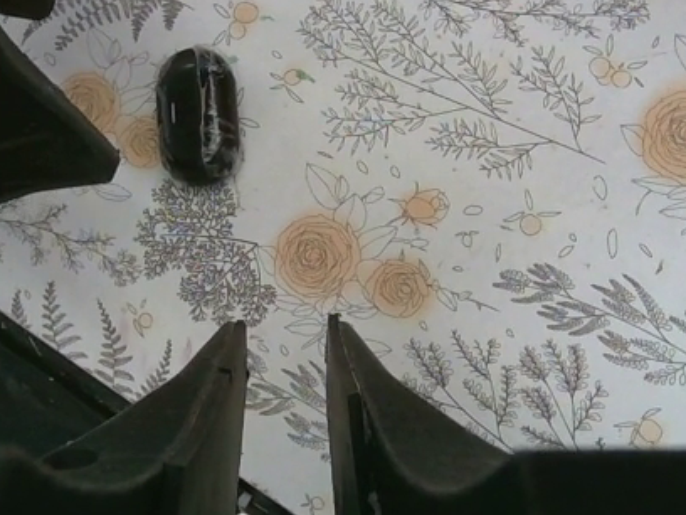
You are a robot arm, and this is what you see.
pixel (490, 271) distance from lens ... 30.1 centimetres
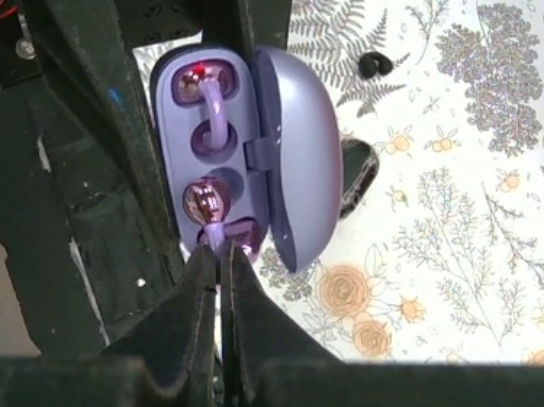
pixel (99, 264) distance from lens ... 43.9 centimetres
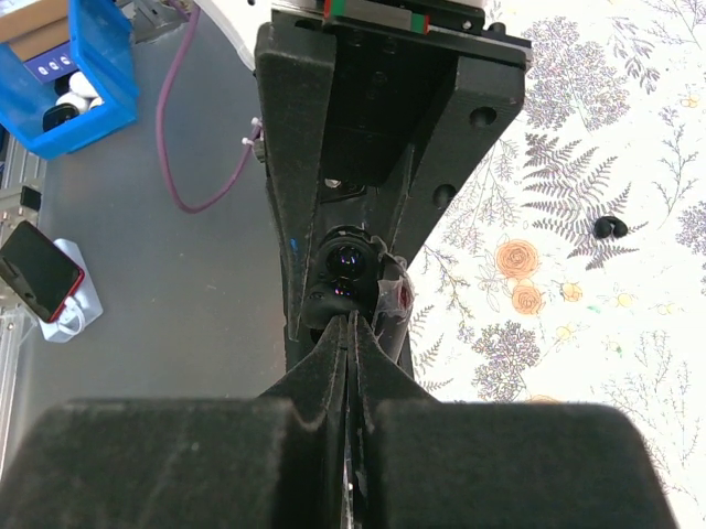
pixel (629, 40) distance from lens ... 44.7 centimetres
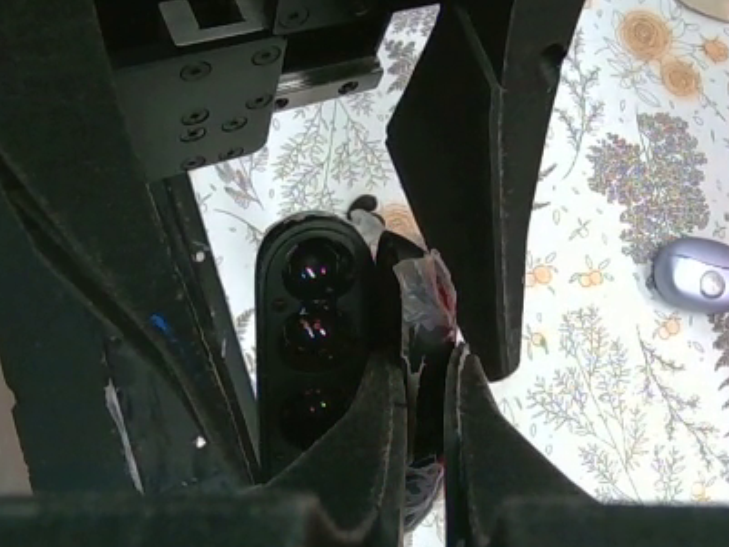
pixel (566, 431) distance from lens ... 44.1 centimetres
